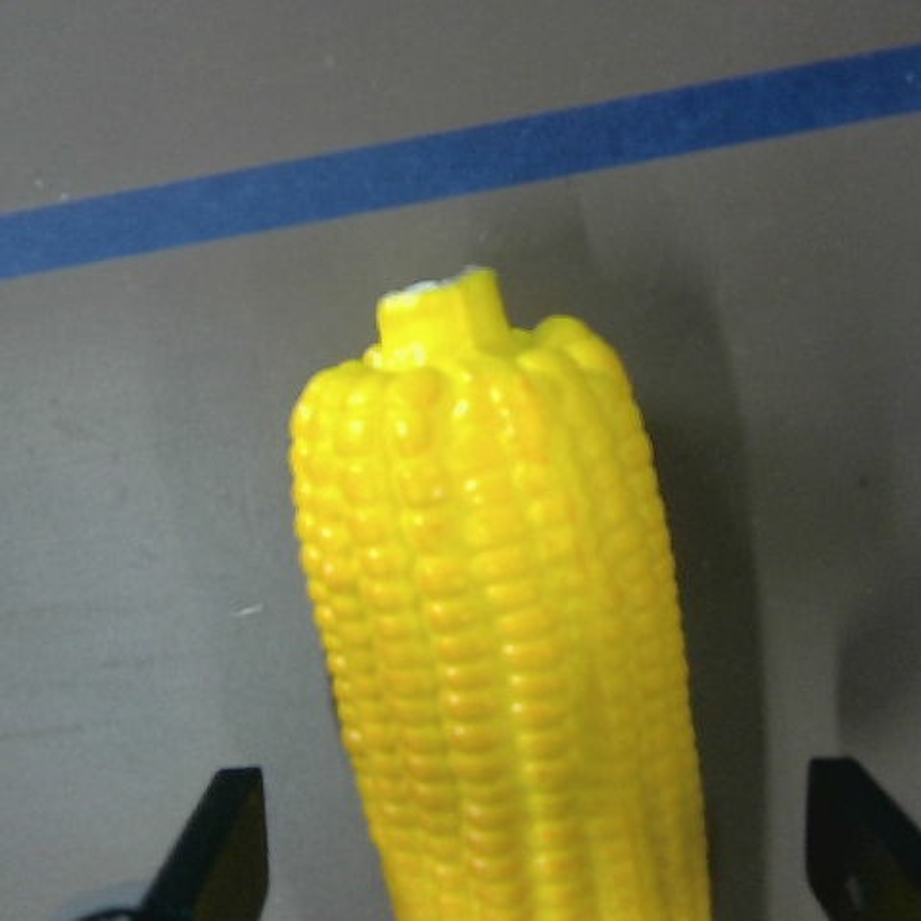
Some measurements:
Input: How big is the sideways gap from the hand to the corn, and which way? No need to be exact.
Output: Left: 9 mm.
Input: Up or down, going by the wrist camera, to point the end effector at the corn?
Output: Up.
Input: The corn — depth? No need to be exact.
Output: 107 mm.
